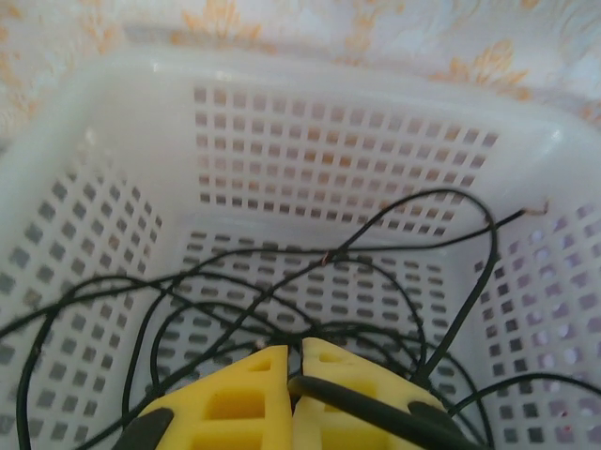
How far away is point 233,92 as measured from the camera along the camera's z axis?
0.188 metres

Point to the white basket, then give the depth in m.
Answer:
[310,80], 0.184 m

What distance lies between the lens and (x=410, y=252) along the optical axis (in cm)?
24.8

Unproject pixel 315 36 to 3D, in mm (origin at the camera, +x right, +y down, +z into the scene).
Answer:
(10, -99, 192)

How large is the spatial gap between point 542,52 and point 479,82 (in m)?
0.030

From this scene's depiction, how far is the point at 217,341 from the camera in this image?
0.648ft

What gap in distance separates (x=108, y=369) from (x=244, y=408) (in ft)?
0.462

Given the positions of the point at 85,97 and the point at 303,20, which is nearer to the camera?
the point at 85,97

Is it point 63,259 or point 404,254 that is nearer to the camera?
point 63,259

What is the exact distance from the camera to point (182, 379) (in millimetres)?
191

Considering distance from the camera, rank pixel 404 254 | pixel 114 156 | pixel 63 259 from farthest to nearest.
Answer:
pixel 404 254 > pixel 114 156 > pixel 63 259

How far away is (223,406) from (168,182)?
0.575ft

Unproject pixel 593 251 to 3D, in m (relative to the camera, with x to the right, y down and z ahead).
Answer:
(0.134, 0.012, 0.165)

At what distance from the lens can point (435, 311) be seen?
22.8 cm

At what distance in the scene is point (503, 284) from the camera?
0.206 m

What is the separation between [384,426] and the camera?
0.186 feet

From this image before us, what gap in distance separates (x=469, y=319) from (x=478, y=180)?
0.083 m

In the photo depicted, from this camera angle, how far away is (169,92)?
188mm
